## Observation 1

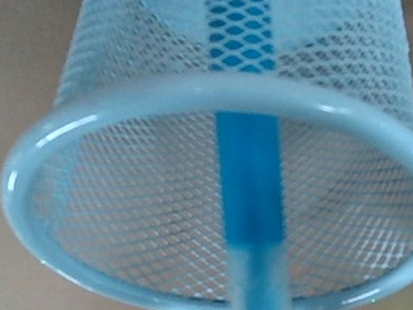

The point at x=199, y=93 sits 9.0 cm from the camera.
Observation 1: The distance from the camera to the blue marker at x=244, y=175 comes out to 14.1 cm.
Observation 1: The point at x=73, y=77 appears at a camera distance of 11.2 cm.
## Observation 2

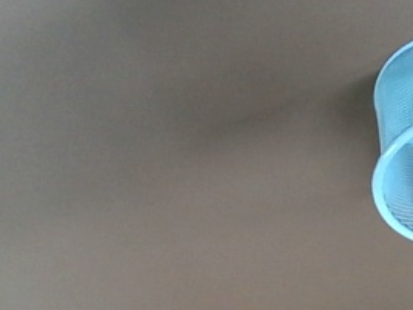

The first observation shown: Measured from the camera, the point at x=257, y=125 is 14.2 cm away.
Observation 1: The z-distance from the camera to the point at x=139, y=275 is 15.0 cm.
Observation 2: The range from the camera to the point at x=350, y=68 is 38.3 cm.
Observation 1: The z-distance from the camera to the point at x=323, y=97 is 9.0 cm.
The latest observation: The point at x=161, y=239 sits 49.8 cm from the camera.
